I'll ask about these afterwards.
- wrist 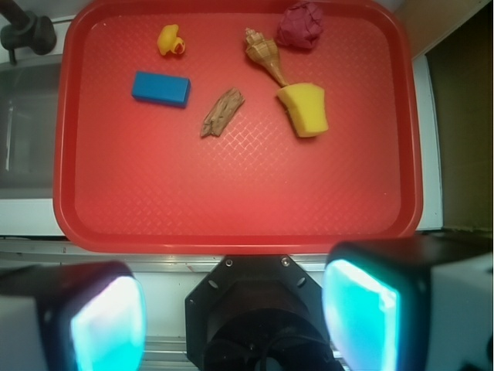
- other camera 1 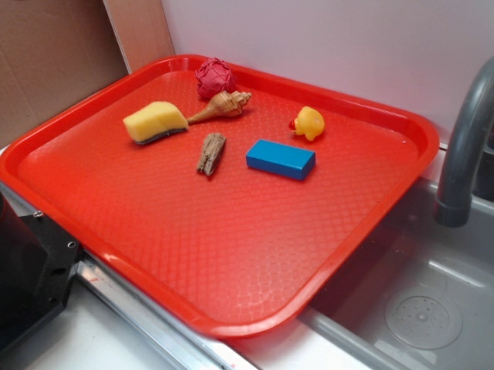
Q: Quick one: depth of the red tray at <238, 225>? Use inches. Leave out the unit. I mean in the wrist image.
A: 11.0
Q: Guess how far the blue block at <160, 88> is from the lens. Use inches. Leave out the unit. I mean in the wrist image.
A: 10.8
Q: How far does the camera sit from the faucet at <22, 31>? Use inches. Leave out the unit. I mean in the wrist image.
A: 10.5
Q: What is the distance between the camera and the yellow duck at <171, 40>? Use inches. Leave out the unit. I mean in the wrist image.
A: 10.7
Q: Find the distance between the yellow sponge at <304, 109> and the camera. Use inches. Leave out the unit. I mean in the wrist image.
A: 10.2
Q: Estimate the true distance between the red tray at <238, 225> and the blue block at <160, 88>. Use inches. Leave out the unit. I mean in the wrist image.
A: 6.8
